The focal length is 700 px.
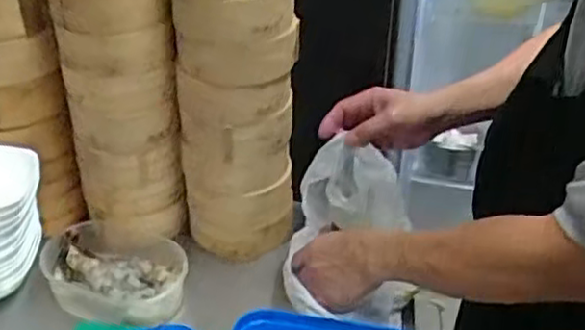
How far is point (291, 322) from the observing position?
782mm

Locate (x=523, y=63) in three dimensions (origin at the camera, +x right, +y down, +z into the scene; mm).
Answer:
(299, -131, 922)

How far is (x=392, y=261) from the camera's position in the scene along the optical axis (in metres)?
0.78

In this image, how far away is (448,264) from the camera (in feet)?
2.31

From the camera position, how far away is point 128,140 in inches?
36.04

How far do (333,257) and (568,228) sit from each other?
300 mm

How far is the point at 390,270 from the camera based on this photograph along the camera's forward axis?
2.586 ft

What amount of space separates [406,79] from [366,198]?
0.62m

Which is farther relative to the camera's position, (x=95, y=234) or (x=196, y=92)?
(x=95, y=234)

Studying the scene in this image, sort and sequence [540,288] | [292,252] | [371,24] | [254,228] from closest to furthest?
[540,288], [292,252], [254,228], [371,24]

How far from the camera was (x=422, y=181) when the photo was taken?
1.62 meters

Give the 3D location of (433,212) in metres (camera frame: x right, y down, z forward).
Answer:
(0.326, 0.109, 1.658)

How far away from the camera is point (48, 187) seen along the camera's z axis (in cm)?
97.9

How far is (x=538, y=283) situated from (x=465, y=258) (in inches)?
2.72

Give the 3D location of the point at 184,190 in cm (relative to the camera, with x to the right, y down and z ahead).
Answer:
(-15.2, 3.5, 98.4)

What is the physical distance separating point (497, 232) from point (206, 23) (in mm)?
385

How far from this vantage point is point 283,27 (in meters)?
0.84

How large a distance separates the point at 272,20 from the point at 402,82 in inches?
30.24

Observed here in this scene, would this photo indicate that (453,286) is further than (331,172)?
No

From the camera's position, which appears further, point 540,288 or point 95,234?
point 95,234

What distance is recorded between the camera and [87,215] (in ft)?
3.30

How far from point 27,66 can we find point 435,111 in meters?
0.53

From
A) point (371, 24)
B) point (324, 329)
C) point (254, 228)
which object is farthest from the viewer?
point (371, 24)
